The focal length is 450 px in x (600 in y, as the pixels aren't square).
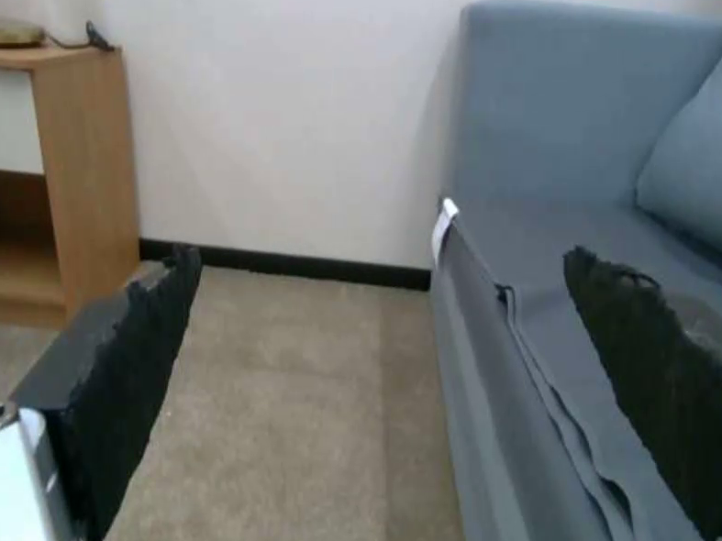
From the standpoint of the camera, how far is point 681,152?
82.5cm

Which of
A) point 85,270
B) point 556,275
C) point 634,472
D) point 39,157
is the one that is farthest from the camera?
point 85,270

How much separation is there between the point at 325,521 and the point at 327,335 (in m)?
0.413

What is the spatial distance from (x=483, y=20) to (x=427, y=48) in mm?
167

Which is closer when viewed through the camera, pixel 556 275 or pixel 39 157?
pixel 556 275

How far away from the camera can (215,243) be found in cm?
123.4

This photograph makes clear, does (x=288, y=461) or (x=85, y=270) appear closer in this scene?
(x=288, y=461)

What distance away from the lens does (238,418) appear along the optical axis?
0.827m

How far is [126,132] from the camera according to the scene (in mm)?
1119

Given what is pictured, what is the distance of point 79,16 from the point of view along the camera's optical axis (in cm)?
108.1

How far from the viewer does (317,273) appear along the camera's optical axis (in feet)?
4.105

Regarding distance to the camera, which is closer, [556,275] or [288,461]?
[556,275]

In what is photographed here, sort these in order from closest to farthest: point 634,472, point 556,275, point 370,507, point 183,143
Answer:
point 634,472 < point 556,275 < point 370,507 < point 183,143

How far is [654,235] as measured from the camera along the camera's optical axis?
80.4cm

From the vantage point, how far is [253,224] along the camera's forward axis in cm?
121.6

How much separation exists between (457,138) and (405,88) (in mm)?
188

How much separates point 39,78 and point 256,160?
1.589 feet

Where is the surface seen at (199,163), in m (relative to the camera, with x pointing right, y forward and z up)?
(-0.429, 1.175, 0.213)

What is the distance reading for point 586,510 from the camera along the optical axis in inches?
13.29

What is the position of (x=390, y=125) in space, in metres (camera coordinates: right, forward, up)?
(0.073, 1.138, 0.277)

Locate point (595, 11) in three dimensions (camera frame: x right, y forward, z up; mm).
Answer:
(481, 926, 399)

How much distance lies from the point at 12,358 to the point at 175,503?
48.8 centimetres

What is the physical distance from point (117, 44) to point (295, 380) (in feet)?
2.563
